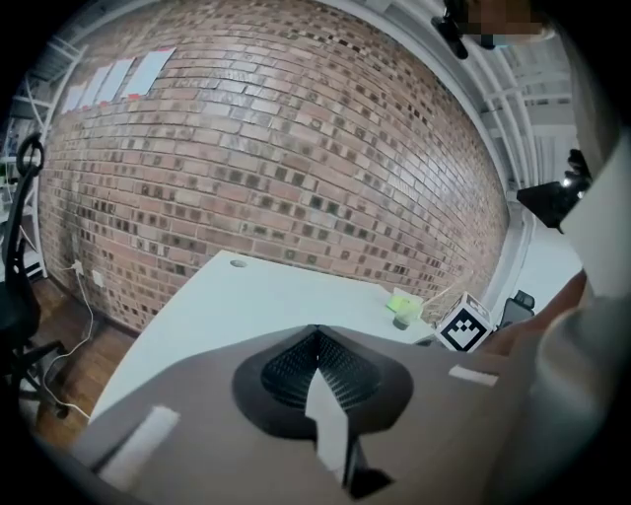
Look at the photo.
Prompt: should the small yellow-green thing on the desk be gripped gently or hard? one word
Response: Gently

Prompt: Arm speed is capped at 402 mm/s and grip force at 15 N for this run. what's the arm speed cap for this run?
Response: The arm speed is capped at 402 mm/s.

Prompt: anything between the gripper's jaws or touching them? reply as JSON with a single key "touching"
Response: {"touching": "thin white pointed piece, like paper or tissue"}

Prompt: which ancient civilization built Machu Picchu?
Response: The Inca

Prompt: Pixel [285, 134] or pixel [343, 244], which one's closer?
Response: Pixel [285, 134]

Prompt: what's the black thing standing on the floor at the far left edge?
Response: An office chair

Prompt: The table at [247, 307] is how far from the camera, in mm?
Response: 305 millimeters

